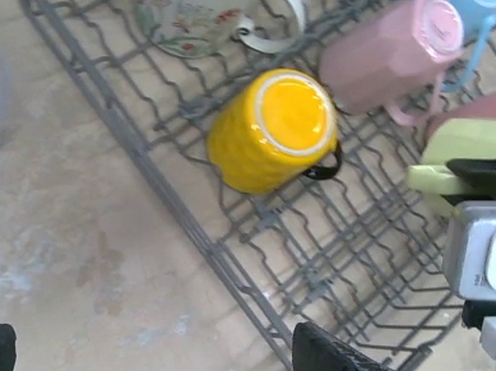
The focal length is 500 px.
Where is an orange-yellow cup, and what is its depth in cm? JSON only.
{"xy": [277, 128], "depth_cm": 39.0}
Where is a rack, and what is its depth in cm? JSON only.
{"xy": [342, 251], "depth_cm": 49.9}
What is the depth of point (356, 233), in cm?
50.1
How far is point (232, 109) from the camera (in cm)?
41.2
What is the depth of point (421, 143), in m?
0.543
